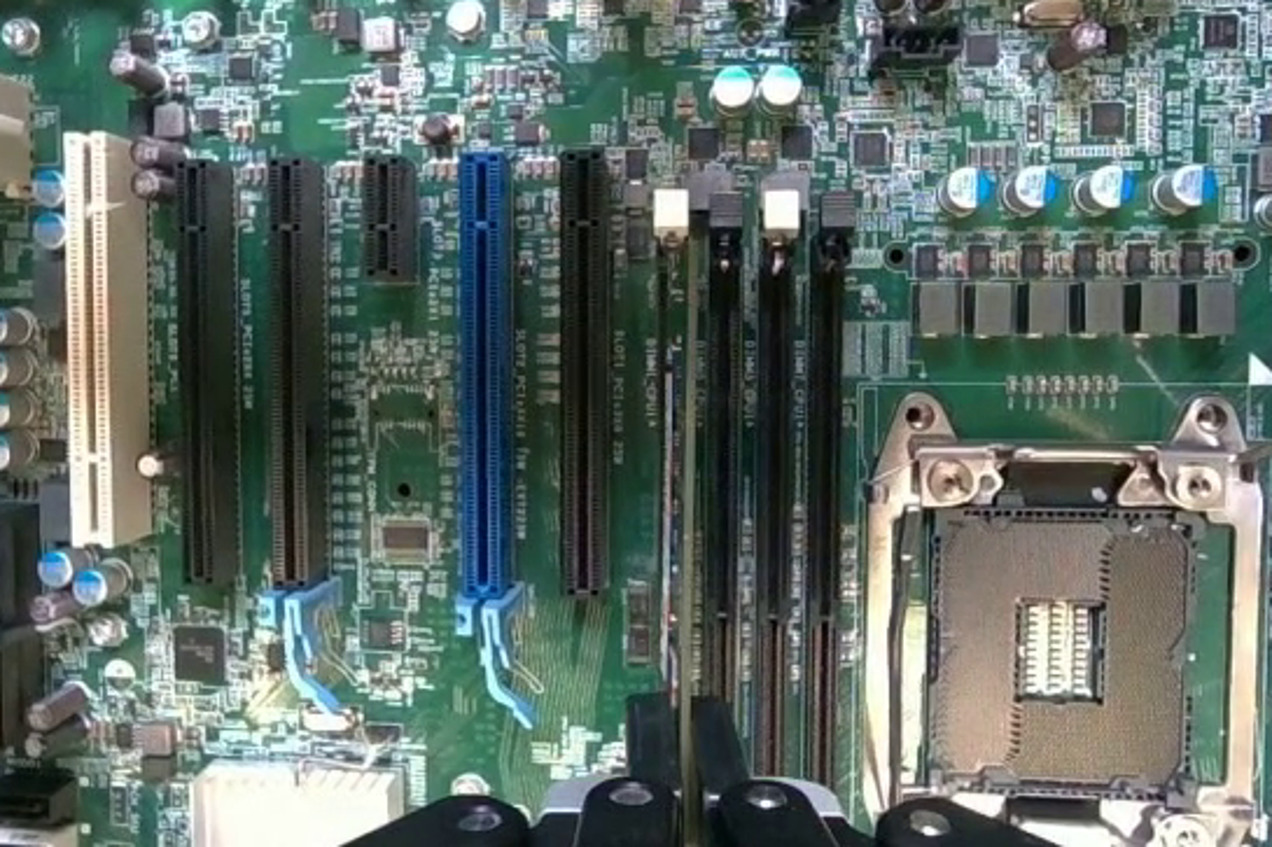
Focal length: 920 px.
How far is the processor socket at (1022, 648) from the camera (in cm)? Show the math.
Physical size ≈ 7.9 cm
Opposite edges: (862, 647), (1261, 650)
Size in the image = √((1261 − 862)² + (650 − 647)²) = 399 px
Depth = focal length × physical size / size in the image = 920 × 7.9 / 399 = 18.2 cm
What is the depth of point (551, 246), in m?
0.193
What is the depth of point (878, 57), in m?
0.180
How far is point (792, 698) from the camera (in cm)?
19.0
